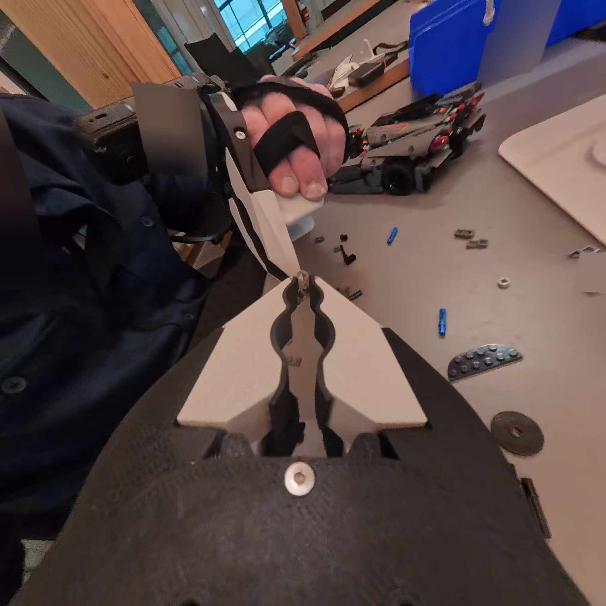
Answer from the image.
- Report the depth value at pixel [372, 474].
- About 5.0 centimeters.
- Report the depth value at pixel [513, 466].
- About 14.2 centimeters.
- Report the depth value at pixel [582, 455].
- About 13.5 centimeters.
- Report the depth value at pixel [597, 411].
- About 14.2 centimeters.
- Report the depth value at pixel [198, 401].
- About 6.8 centimeters.
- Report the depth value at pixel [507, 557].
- About 4.1 centimeters.
